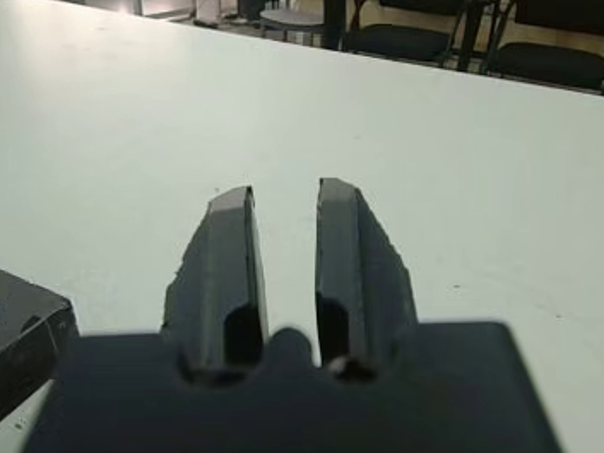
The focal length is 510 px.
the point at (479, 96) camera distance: 20 in
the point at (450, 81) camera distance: 22 in
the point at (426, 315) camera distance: 9 in
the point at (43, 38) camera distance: 24 in
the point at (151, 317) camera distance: 9 in
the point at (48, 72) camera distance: 20 in
